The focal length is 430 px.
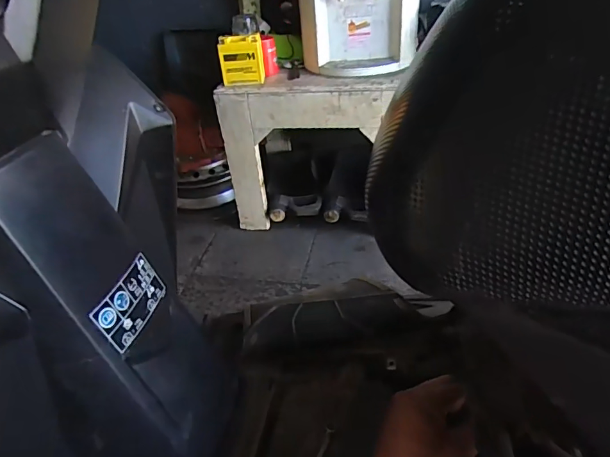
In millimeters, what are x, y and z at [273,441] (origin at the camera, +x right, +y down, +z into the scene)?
(-34, 231, 465)

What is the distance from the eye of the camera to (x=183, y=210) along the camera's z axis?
1276 mm

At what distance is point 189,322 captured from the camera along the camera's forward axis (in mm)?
450

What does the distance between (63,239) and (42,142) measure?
75 mm

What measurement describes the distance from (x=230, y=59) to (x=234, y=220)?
0.479 meters

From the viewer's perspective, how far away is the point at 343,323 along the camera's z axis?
0.524 m

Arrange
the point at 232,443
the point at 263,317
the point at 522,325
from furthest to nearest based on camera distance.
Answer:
the point at 263,317
the point at 232,443
the point at 522,325

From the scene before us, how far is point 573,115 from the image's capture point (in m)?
0.245

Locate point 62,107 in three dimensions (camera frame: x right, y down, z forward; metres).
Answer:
(-0.199, -0.099, 0.352)

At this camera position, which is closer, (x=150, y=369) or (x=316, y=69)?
(x=150, y=369)

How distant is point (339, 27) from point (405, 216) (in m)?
0.952

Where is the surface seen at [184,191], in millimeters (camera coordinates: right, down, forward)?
(-350, -109, 1252)

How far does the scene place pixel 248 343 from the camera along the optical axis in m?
0.530

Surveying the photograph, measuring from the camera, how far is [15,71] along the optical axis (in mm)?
274

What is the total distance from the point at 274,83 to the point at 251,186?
283 millimetres

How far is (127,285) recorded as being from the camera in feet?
1.216

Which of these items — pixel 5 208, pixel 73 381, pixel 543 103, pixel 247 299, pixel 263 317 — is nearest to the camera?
pixel 543 103

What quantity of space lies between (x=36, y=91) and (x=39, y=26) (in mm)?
42

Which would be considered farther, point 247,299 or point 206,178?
point 206,178

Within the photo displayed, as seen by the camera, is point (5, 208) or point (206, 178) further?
point (206, 178)

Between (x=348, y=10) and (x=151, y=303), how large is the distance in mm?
873

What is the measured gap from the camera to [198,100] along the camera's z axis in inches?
55.75

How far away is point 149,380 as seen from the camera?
0.386 m
